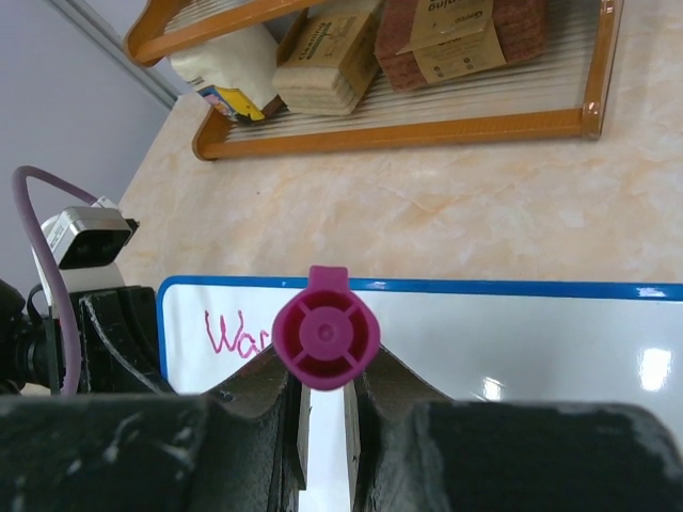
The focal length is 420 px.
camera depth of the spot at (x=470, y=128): 370 millimetres.
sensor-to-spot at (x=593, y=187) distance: 311 millimetres.
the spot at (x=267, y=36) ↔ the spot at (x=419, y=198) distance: 298 millimetres.
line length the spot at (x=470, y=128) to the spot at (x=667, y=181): 153 millimetres.
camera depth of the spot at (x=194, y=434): 35 millimetres.
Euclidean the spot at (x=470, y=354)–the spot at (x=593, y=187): 214 millimetres.
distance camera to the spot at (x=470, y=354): 175 millimetres.
